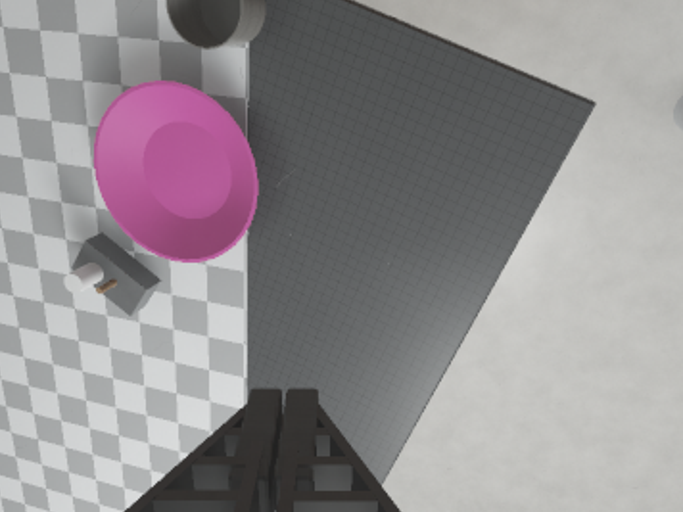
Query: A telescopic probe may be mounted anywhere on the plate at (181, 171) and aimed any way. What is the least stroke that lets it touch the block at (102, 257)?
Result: 1.3 inches.
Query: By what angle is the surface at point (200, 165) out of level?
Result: 0°.
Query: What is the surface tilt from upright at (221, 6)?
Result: 90°.
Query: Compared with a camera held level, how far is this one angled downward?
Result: 65°.
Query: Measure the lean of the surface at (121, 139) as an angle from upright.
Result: 51°.
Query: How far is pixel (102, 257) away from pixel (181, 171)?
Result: 4.2 inches.
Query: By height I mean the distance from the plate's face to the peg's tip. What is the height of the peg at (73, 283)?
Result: 1.1 inches.
